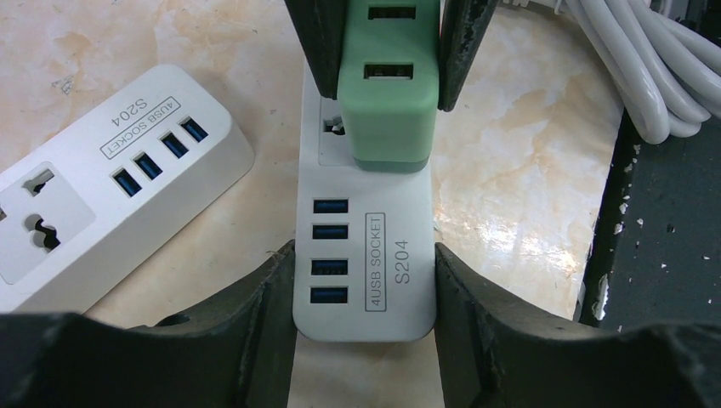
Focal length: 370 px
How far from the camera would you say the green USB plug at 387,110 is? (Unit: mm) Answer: 92 mm
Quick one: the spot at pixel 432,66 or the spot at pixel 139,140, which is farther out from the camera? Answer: the spot at pixel 139,140
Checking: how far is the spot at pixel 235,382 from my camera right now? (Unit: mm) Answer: 73 mm
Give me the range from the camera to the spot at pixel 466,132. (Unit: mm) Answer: 172 mm
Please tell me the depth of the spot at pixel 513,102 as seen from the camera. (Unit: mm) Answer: 175 mm
